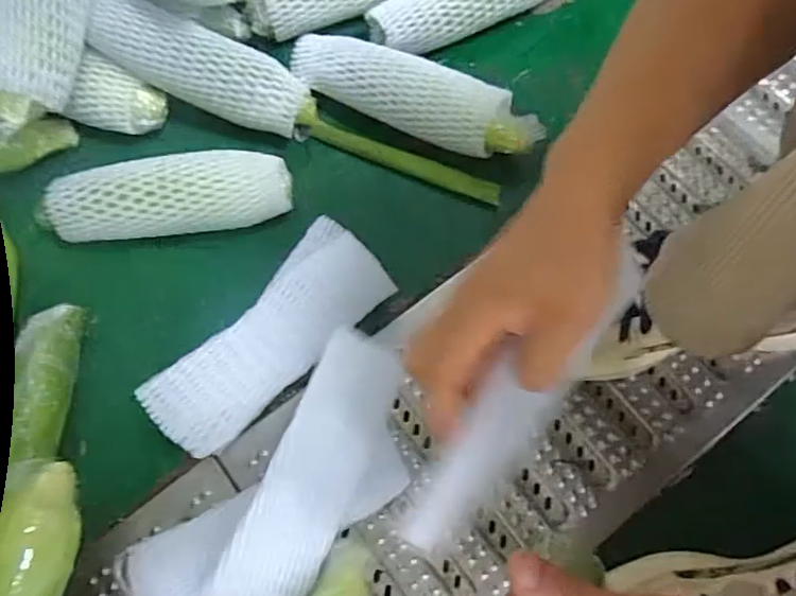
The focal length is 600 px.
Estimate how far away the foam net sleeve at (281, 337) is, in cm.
48.6
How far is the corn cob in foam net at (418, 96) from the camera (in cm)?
58.1
